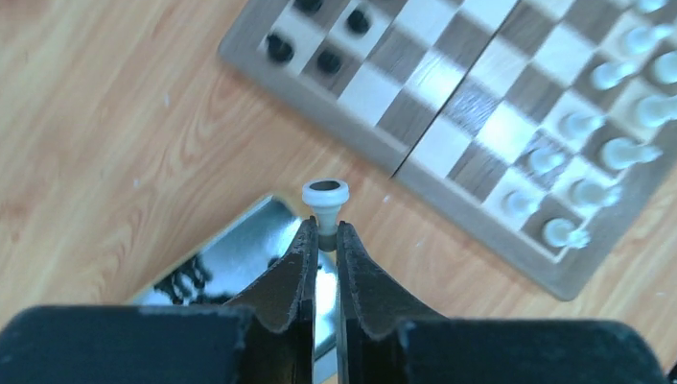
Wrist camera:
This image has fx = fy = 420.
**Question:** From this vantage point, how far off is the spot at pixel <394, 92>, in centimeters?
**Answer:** Roughly 26.8 centimeters from the viewpoint.

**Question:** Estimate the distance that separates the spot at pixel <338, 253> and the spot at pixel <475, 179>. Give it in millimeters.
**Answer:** Approximately 182 millimeters.

